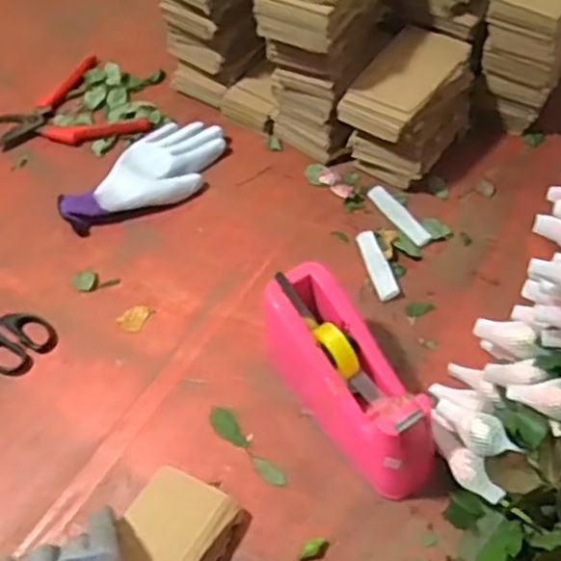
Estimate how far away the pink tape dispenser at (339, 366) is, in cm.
66.5
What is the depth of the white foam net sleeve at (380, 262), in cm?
81.0
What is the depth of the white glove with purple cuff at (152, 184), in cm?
85.7
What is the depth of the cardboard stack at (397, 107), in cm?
87.2
